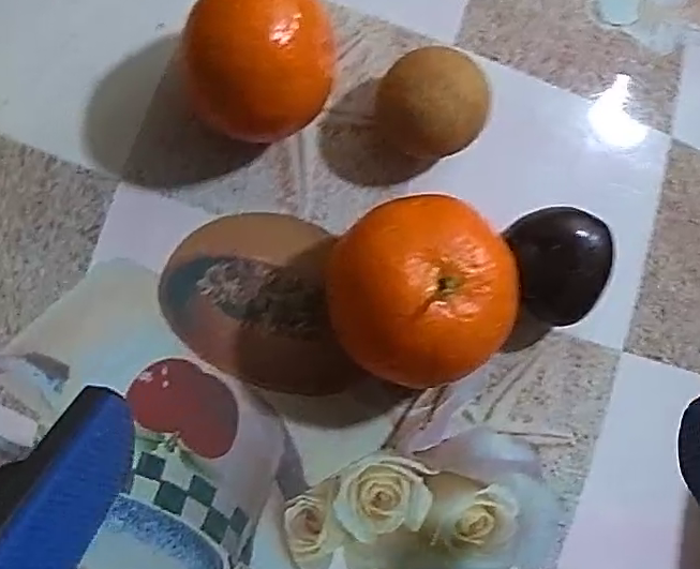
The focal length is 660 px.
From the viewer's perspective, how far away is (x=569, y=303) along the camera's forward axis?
145mm

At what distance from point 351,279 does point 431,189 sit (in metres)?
0.043

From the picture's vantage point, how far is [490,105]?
0.145 meters

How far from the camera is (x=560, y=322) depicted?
0.490ft

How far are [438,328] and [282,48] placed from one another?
0.205 ft

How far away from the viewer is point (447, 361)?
0.128m

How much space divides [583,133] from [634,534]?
0.111 meters

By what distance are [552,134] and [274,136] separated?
0.073m

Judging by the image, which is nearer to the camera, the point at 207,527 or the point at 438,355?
the point at 438,355

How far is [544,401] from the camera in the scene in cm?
15.9

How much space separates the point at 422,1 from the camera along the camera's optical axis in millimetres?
160

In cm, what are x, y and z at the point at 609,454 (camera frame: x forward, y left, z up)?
(16.0, -6.7, -4.6)

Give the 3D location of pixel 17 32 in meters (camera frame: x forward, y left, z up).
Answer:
(0.149, 0.090, 0.063)

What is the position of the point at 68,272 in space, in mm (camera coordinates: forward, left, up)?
(148, 68, 1)

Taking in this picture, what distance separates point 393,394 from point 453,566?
0.048 m

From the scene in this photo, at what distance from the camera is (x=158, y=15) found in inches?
6.03

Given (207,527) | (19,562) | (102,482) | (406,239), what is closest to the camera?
(19,562)

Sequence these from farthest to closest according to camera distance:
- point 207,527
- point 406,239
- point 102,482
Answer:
point 207,527 > point 406,239 > point 102,482

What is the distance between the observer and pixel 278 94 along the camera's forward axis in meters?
0.127

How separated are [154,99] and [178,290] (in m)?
0.047

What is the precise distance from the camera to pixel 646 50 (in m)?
0.166

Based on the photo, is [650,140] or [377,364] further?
[650,140]

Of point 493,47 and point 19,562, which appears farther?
point 493,47
